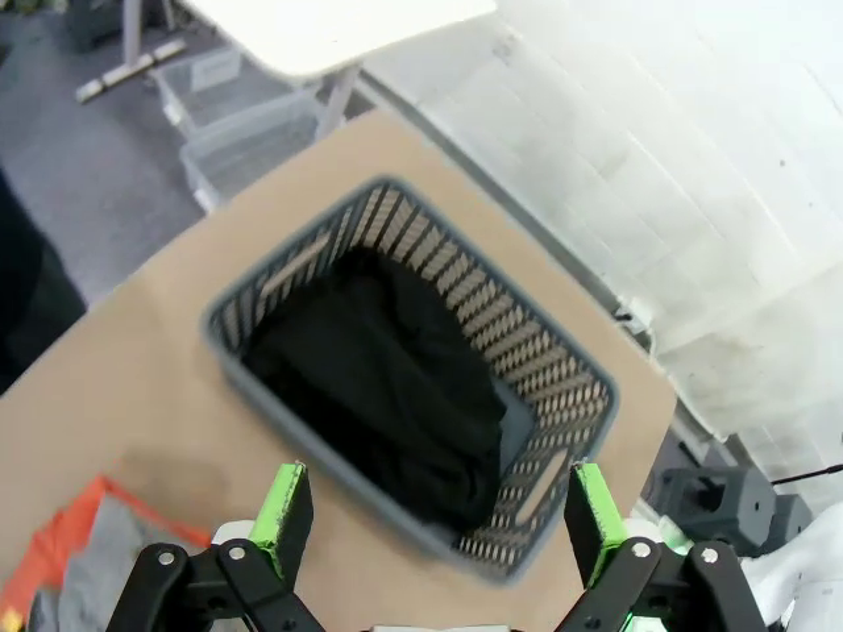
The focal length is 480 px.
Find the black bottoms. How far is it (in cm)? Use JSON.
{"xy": [383, 382], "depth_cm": 35.2}
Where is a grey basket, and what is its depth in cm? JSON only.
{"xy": [553, 382], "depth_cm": 46.3}
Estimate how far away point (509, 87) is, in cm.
148.9
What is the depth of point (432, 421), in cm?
34.3
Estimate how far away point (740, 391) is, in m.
1.559
